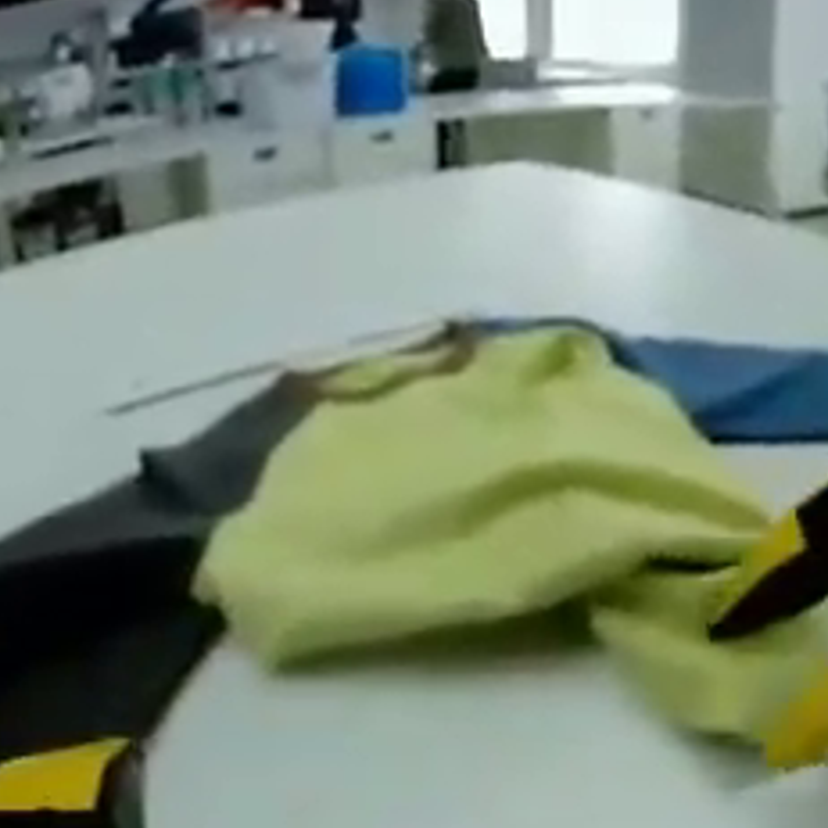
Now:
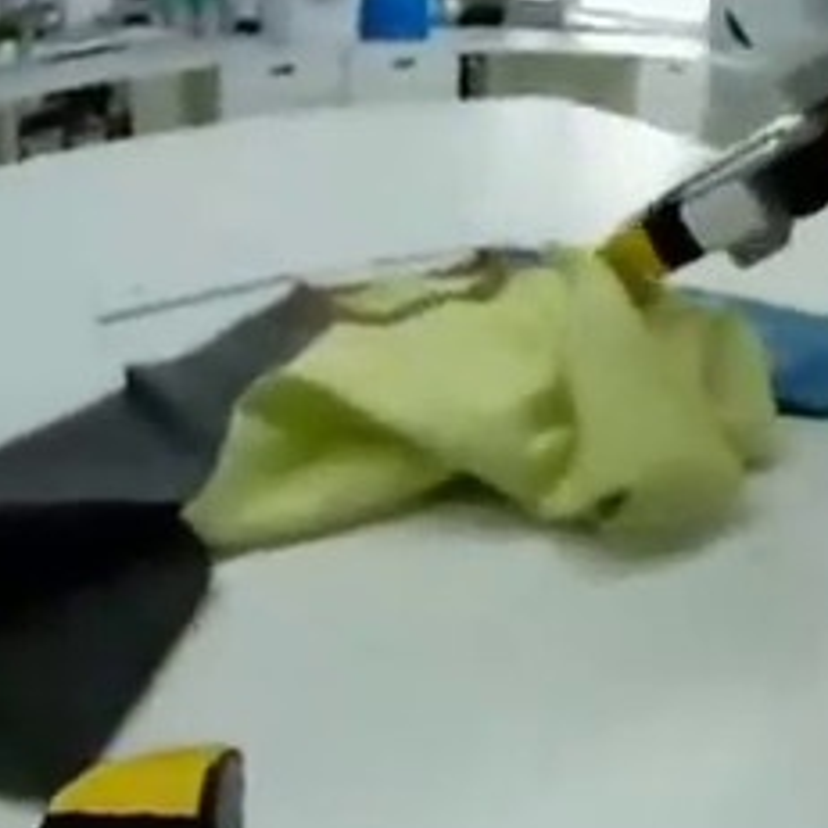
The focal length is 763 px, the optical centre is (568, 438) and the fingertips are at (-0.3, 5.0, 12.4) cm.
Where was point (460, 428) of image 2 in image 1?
[439, 497]
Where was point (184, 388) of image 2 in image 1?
[192, 470]
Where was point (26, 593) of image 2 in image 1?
[66, 651]
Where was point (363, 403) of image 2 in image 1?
[350, 478]
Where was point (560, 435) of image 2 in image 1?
[538, 494]
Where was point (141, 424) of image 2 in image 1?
[156, 505]
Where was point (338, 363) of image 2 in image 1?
[326, 441]
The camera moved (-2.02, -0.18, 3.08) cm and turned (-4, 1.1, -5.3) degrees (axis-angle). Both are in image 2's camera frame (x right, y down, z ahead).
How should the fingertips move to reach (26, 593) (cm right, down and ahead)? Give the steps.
Same point in image 1: (66, 651)
Lens distortion: too large to triangulate
Estimated depth: about 18.8 cm
Right of the camera: about -16.7 cm
Down from the camera: about 4.8 cm
From the fingertips = (right, down, depth) - fingertips = (-16.7, 4.8, 18.8) - (-0.3, 5.0, 12.4) = (-16.4, -0.2, 6.4) cm
Is that point where the fingertips would close? no
